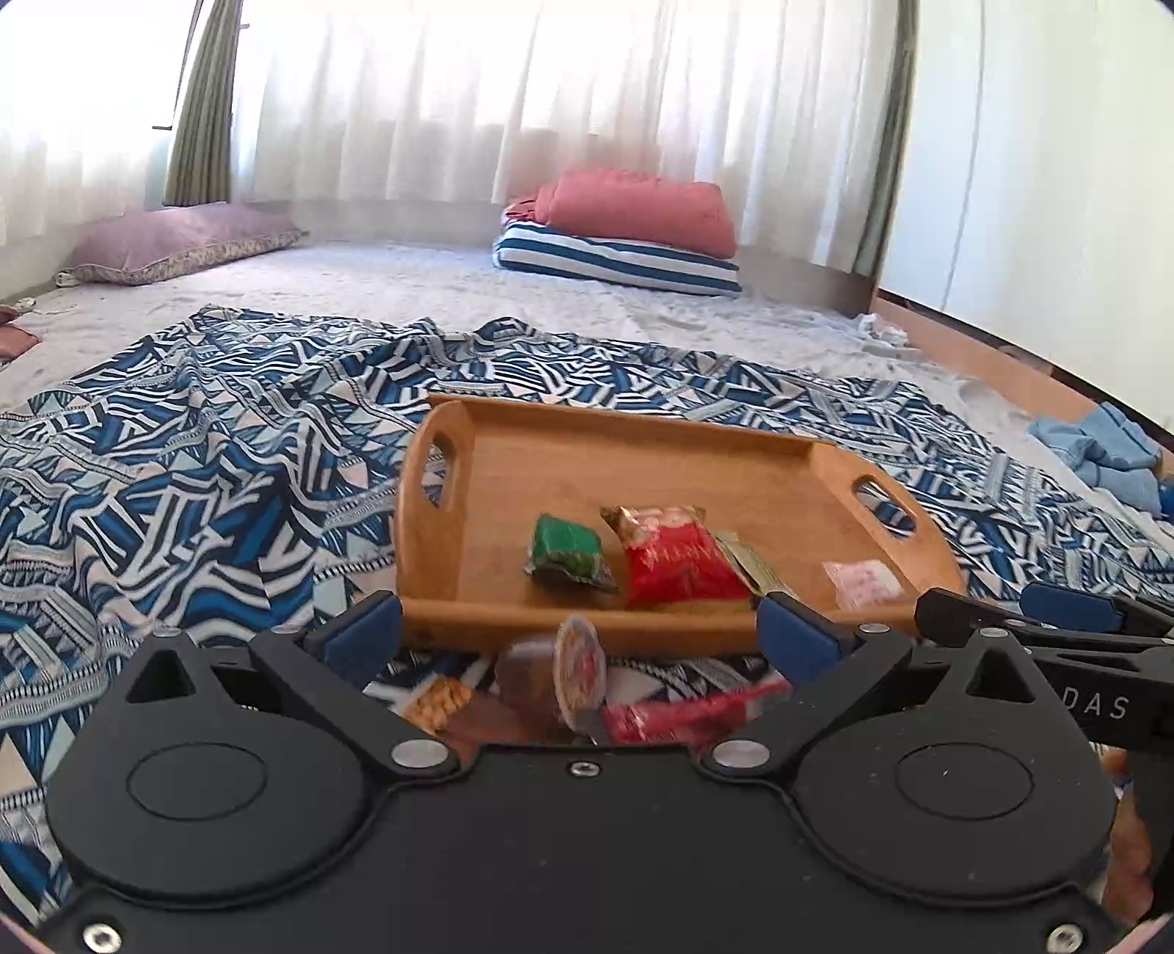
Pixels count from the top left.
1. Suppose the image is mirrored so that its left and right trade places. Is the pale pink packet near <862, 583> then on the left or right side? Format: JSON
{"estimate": "left"}
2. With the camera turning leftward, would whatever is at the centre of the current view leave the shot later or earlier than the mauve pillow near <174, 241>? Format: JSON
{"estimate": "earlier"}
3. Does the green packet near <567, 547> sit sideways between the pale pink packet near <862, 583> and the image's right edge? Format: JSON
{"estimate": "no"}
